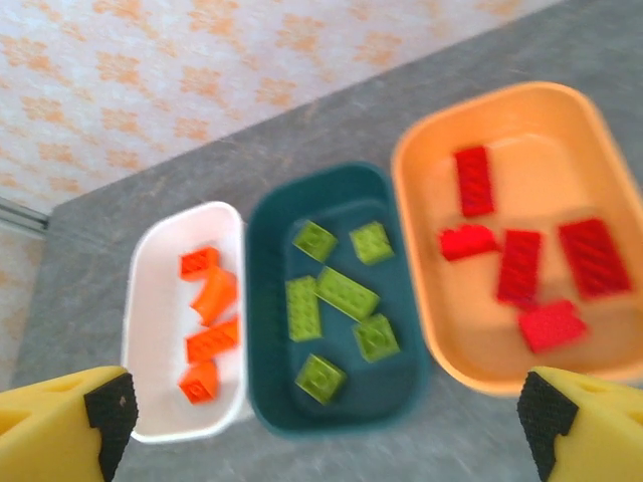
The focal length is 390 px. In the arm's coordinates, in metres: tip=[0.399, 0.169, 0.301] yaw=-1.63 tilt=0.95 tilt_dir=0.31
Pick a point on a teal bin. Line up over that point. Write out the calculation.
Teal bin: at (266, 300)
Where the gripper would land: (478, 401)
Error right in the image ≈ -0.190 m
Error up in the image ≈ 0.099 m
Image right, in the arm's axes = (cos(yaw), sin(yaw)) = (cos(-1.63), sin(-1.63)) = (-0.059, -0.998)
Image up, in the arm's axes = (-sin(yaw), cos(yaw)) = (0.998, -0.059)
Move = error right · image right + error up · image up = -0.190 · (-0.059, -0.998) + 0.099 · (0.998, -0.059) = (0.110, 0.184) m
New position = tip + move = (0.399, 0.169) + (0.110, 0.184) = (0.509, 0.353) m
Length of the move = √(0.110² + 0.184²) = 0.214 m
Lined up before the move (within 0.02 m)? 0.214 ≥ 0.02, so no
